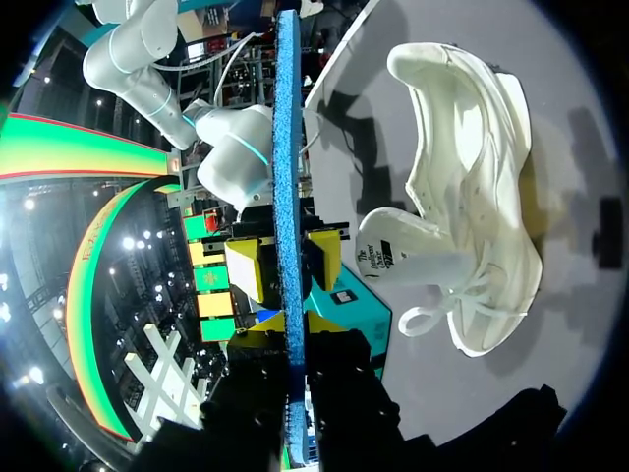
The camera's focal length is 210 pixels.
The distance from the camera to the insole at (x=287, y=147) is 0.063m.
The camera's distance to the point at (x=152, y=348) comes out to 4.125m.
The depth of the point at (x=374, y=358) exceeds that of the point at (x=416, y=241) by 0.284m.
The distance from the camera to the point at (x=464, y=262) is 0.094m.
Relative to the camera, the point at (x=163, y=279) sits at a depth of 5.620m.
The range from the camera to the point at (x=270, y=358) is 0.074m.
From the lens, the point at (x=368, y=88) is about 0.325m away.
